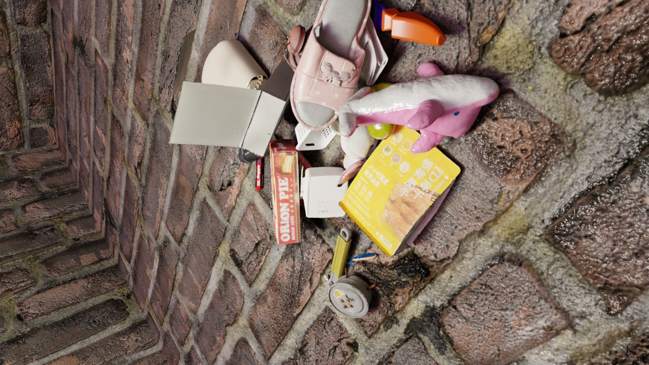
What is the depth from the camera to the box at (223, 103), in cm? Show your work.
Edge pixels: (176, 108), (285, 108)
Physical size parallel to the image plane ≈ 23.3 cm
Size in the image = 285 - 176 = 109 px
Focal length ≈ 470 px
Distance = focal length × physical size / size in the image = 470 × 23.3 / 109 = 100.5 cm
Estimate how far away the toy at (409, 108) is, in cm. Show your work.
Edge pixels: (345, 136), (489, 78)
Physical size parallel to the image plane ≈ 26.3 cm
Size in the image = √((489 - 345)² + (136 - 78)²) = 155 px
Distance = focal length × physical size / size in the image = 470 × 26.3 / 155 = 79.7 cm
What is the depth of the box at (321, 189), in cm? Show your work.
Edge pixels: (324, 167), (324, 218)
Physical size parallel to the image plane ≈ 12.0 cm
Size in the image = 218 - 167 = 51 px
Distance = focal length × physical size / size in the image = 470 × 12.0 / 51 = 110.6 cm
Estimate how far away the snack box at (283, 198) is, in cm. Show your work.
Edge pixels: (282, 139), (289, 243)
Physical size parallel to the image plane ≈ 25.4 cm
Size in the image = √((289 - 282)² + (243 - 139)²) = 104 px
Distance = focal length × physical size / size in the image = 470 × 25.4 / 104 = 114.8 cm
